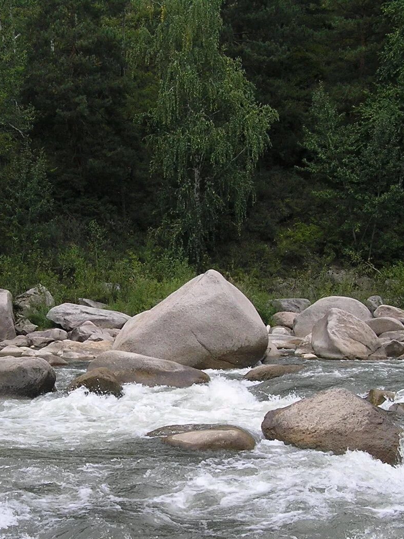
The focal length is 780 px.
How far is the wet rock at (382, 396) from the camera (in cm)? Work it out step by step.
Opposite edges: (367, 395), (393, 400)
True size ≈ 31.4 cm
Size in the image = √((393 − 367)² + (400 − 395)²) = 26 px
Depth = focal length × true size ÷ size in the image = 780 × 31.4 ÷ 26 = 942.0 cm
